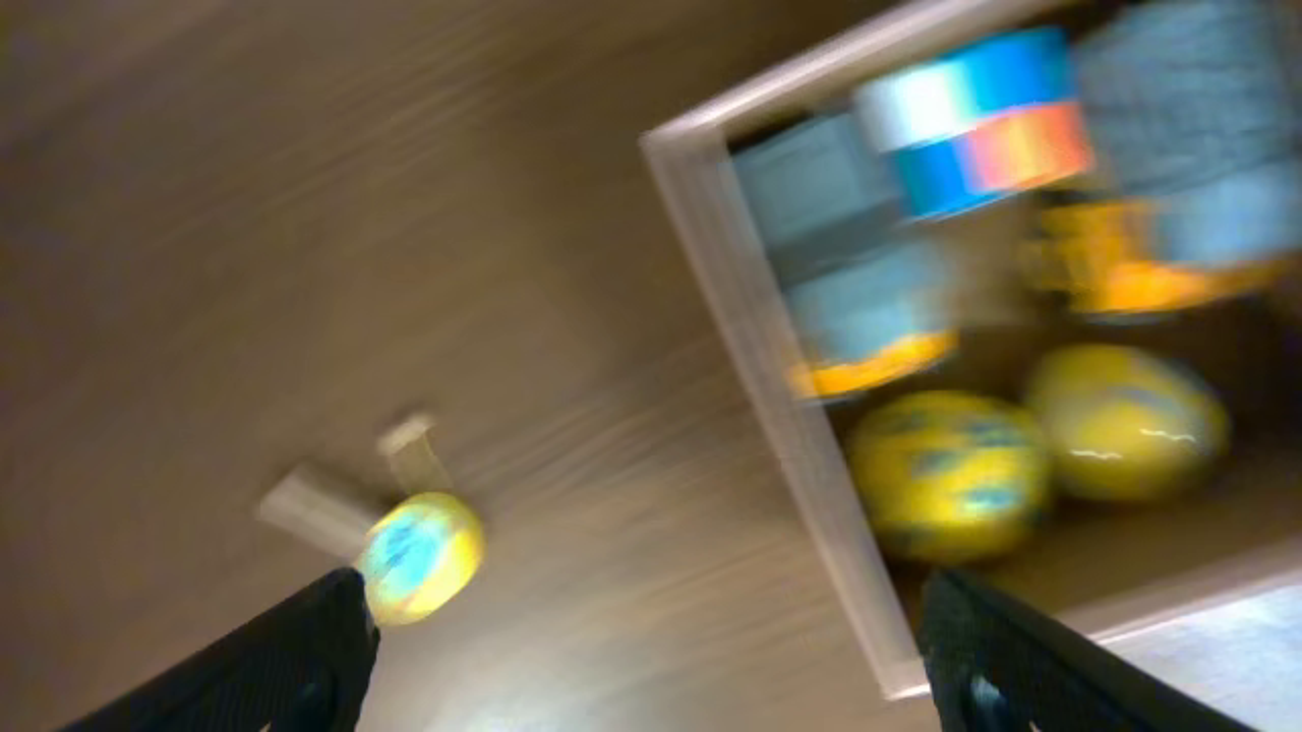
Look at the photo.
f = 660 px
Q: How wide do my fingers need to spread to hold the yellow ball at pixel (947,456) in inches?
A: 2.5 inches
